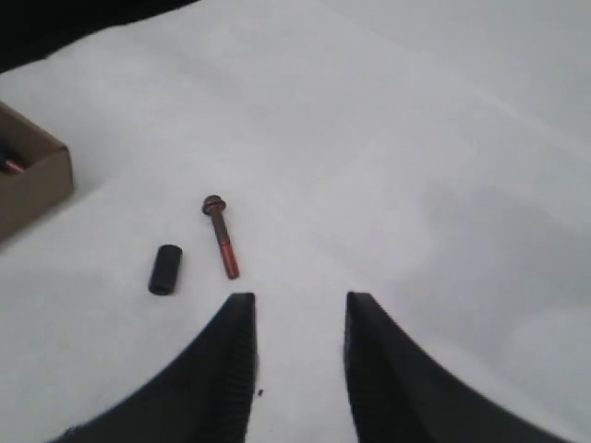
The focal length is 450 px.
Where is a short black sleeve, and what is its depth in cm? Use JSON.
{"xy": [164, 269], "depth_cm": 31.2}
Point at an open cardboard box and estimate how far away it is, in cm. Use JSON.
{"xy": [32, 180], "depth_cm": 31.1}
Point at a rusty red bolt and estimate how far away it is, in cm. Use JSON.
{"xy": [220, 236], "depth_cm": 33.8}
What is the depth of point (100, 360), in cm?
27.7
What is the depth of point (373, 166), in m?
0.449
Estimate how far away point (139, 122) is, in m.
0.410
